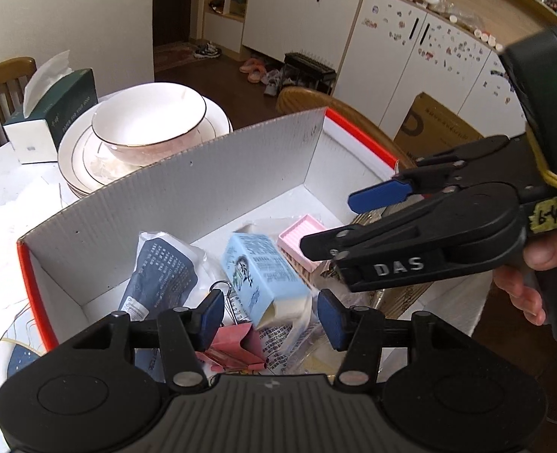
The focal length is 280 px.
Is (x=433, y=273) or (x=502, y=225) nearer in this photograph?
(x=502, y=225)

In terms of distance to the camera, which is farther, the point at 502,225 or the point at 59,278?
the point at 59,278

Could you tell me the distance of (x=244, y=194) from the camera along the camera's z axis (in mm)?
265

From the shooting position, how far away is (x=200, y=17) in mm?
2184

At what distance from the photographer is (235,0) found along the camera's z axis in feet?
6.18

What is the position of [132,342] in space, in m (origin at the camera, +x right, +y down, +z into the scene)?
(-0.049, 0.040, 0.081)

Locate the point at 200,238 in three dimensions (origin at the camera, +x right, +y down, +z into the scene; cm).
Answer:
(-7.4, 1.1, 26.3)

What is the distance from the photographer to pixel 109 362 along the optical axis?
0.193 ft

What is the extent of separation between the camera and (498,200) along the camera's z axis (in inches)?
3.37

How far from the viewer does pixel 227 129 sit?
0.30 m

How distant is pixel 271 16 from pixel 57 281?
7.473 ft

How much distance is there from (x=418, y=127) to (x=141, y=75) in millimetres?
1419

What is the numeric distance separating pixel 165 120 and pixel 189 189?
0.380 ft

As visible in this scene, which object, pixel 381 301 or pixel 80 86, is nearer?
pixel 381 301

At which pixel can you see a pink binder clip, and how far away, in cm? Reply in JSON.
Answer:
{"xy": [237, 345], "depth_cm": 16.3}

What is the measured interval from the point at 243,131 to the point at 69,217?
0.453 feet

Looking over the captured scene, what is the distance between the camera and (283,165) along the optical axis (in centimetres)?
27.6

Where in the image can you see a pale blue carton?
(261, 275)

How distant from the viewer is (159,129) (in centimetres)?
26.5
